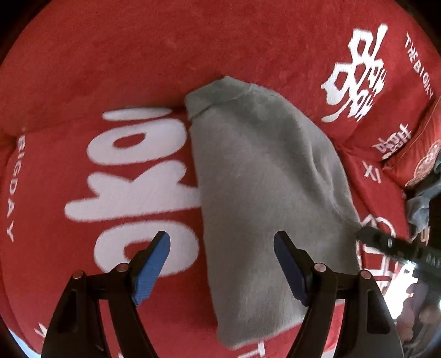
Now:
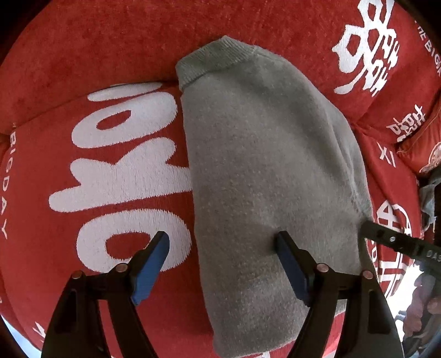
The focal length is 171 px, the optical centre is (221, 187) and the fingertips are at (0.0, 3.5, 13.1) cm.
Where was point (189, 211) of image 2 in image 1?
[198, 224]
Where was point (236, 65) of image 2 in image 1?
[235, 101]
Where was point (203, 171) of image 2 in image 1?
[209, 190]
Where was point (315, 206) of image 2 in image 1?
[303, 217]
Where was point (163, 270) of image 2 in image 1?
[168, 273]
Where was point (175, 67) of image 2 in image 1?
[184, 98]
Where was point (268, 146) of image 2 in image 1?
[261, 169]
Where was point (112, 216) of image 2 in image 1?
[129, 227]
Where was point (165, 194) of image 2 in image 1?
[178, 209]
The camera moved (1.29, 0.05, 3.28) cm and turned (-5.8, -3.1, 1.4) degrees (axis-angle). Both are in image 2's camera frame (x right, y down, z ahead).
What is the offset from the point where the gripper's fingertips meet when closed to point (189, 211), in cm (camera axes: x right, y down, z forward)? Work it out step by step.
Same point in image 1: (198, 224)
Lens distortion: small
Without the rotation = (198, 224) rotated by (5.8, 3.1, -1.4) degrees = (208, 206)
Parallax in x = 208 - 189 = 19 px
Pixels from centre = 208 - 221 = -13 px
Depth = (focal length * move right - pixels from centre * move ahead) / parallax = (171 * 1.29 - (-13) * 3.28) / 19 = (220.59 - (-42.64)) / 19 = 263.23 / 19 = 13.9 cm
Right of the camera = (x - centre x) * depth / focal length = (189 - 221) * 13.9 / 171 = -2.6 cm
Down from the camera = (y - centre y) * depth / focal length = (211 - 187) * 13.9 / 171 = 2.0 cm
Offset = (right, down, depth) - fingertips = (-2.6, 2.0, 13.9) - (0.0, 3.5, 13.1) = (-2.6, -1.5, 0.8) cm
Between the fingers? maybe
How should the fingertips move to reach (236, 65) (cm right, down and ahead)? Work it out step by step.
Same point in image 1: (235, 101)
Lens distortion: too large to triangulate
Depth ~ 12.8 cm
Right of the camera ~ 1.4 cm
Down from the camera ~ -11.3 cm
Offset = (right, down, depth) - fingertips = (1.4, -11.3, 12.8) - (0.0, 3.5, 13.1) = (1.4, -14.8, -0.3) cm
Between the fingers? no
